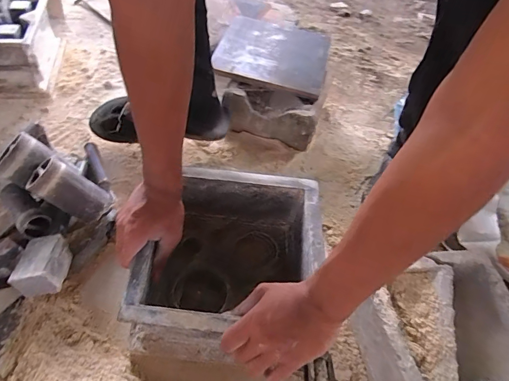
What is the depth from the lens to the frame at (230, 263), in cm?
52.5
